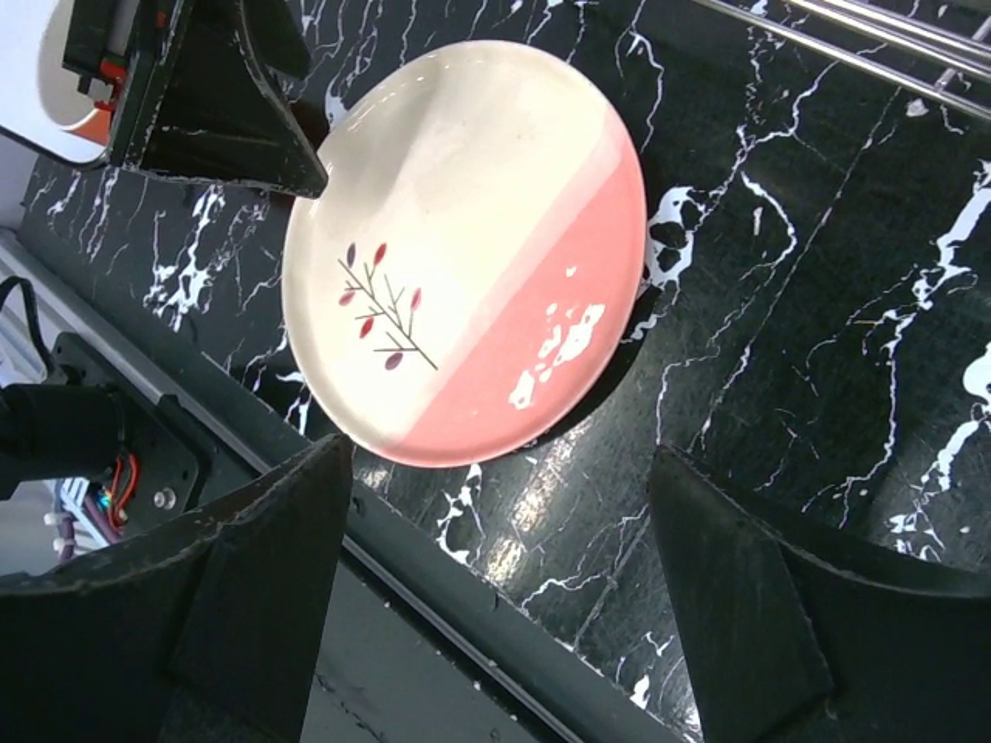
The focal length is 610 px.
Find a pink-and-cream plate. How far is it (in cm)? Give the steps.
Location: (462, 263)
Opposite edges: (376, 453), (552, 57)
Apparent size = sqrt((552 - 376)^2 + (453 - 57)^2) = 433 px
Actual size: about 20.7 cm
Depth = focal length * actual size / apparent size = 610 * 20.7 / 433 = 29.2 cm
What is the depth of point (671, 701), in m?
0.247
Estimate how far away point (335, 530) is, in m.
0.135
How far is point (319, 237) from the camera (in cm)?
34.4
